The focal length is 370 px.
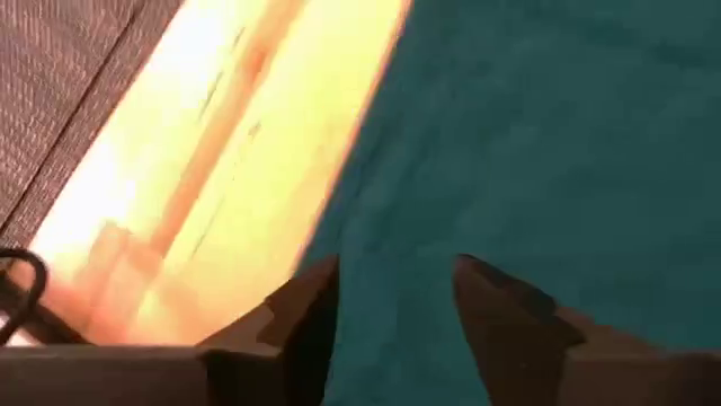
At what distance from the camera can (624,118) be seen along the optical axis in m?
0.168

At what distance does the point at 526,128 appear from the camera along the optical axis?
17.6 cm

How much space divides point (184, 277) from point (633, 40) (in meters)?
0.261

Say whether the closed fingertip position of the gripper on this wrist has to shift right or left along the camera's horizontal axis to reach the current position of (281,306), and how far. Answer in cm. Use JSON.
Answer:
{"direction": "left", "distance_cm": 2.6}

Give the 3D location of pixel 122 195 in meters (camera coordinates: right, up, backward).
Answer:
(-0.143, 0.007, -0.214)

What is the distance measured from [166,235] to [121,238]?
0.030m

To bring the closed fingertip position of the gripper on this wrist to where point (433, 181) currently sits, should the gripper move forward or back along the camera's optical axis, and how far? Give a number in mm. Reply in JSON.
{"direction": "forward", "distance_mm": 74}

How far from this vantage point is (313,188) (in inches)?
7.64

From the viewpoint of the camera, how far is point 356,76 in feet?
0.619

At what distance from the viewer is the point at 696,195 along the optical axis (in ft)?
0.537

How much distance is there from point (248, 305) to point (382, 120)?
0.125 metres

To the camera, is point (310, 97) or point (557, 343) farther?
point (310, 97)

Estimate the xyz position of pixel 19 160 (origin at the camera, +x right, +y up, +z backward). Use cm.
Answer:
(-21.3, 2.8, -22.3)

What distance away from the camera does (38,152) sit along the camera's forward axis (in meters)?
0.221

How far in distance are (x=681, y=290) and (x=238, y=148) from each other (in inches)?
9.02

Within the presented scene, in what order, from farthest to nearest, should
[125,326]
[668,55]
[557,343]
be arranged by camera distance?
[125,326] > [668,55] > [557,343]

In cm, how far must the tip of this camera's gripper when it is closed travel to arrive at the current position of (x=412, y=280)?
8.1

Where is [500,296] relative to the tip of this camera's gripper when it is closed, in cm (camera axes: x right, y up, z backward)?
(1.9, 0.0, 3.3)

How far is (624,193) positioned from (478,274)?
12.5 cm

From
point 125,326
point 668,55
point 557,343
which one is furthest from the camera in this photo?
point 125,326

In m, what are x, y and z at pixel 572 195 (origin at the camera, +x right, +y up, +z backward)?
(0.100, 0.005, -0.173)

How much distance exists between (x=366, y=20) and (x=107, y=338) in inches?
9.34

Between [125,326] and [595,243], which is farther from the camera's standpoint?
[125,326]

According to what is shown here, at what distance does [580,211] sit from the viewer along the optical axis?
17.2cm

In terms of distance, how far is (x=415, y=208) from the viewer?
0.608ft

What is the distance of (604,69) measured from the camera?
17.0 centimetres
